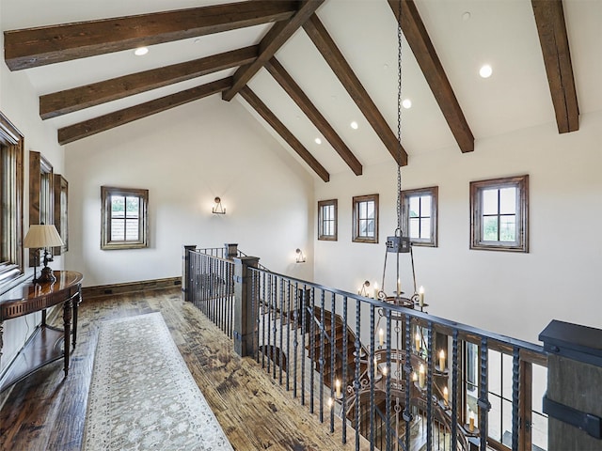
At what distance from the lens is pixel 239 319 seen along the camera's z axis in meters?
3.15

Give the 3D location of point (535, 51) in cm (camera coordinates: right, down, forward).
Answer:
(286, -213, 356)

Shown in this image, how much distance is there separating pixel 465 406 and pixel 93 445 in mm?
3292

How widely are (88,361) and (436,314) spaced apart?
17.9 ft

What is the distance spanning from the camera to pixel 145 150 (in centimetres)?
612

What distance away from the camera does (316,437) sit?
201 cm

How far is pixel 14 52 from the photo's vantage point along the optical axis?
2.37 metres

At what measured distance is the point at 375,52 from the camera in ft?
14.7

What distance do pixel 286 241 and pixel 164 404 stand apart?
6022 millimetres

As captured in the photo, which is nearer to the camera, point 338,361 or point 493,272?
point 493,272

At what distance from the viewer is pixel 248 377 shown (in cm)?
277

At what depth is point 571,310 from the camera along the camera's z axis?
402 centimetres

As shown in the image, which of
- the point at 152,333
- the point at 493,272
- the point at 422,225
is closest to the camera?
the point at 152,333

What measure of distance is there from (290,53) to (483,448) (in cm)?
575

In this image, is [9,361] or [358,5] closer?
[9,361]

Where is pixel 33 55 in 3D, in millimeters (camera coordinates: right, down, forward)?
(-2237, -1419, 2443)

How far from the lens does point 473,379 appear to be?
575cm

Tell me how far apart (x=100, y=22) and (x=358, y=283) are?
259 inches

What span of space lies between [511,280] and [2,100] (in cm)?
650

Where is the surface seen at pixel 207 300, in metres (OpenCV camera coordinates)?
(-1.45, 1.16, 4.53)

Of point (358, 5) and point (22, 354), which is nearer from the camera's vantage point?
point (22, 354)

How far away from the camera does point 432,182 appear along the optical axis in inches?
228

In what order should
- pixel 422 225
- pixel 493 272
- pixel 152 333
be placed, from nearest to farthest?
pixel 152 333
pixel 493 272
pixel 422 225
